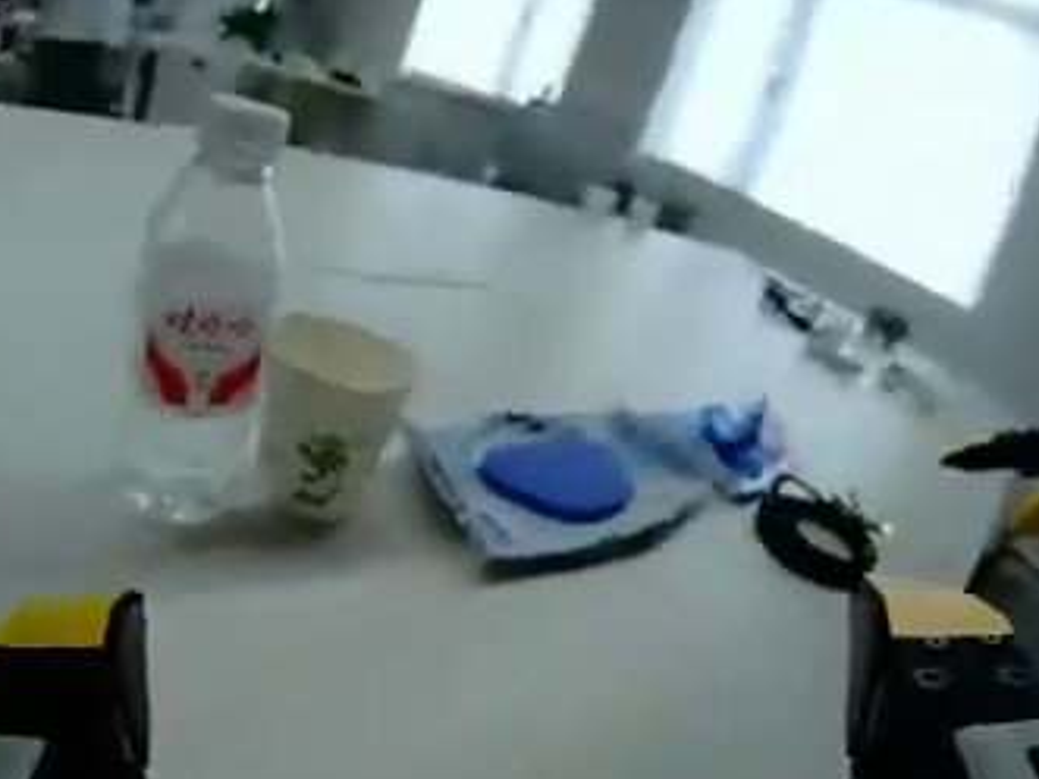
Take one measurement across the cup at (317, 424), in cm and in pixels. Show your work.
Real span ≈ 9.8 cm
Opposite edges: (283, 515), (356, 324)
Span in pixels = √((356 − 283)² + (515 − 324)²) = 204 px
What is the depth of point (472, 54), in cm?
400.6
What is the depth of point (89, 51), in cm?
229.9
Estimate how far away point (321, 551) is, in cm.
27.9
